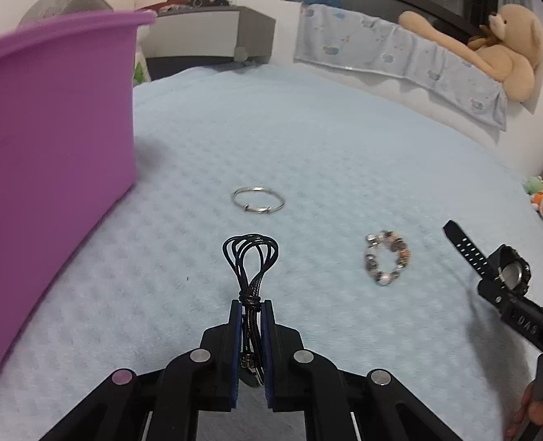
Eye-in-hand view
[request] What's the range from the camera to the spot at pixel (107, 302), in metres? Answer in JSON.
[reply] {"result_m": 0.146}
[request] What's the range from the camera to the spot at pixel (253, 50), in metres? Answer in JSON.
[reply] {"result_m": 0.840}
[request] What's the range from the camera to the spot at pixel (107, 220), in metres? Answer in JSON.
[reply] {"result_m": 0.206}
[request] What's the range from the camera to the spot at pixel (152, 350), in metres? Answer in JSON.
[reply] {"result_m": 0.130}
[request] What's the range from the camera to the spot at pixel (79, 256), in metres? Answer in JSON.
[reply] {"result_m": 0.169}
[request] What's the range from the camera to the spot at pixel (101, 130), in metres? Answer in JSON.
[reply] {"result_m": 0.162}
